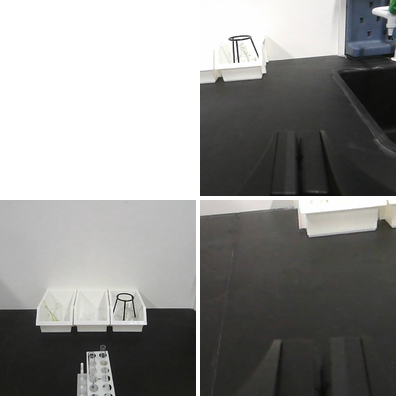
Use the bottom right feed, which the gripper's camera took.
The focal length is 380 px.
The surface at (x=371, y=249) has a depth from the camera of 61.8 centimeters.
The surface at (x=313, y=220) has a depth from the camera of 67.1 centimeters.
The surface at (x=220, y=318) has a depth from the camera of 47.8 centimeters.
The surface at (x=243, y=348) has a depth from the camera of 42.2 centimeters.
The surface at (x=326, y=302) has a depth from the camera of 48.9 centimeters.
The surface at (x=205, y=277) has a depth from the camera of 58.7 centimeters.
